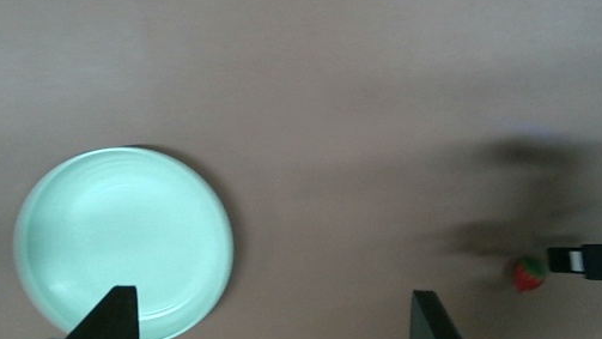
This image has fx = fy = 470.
Measured against the claw, the plate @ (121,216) lies left.
Along the camera's viewing axis, the plate is 18.1 inches out.
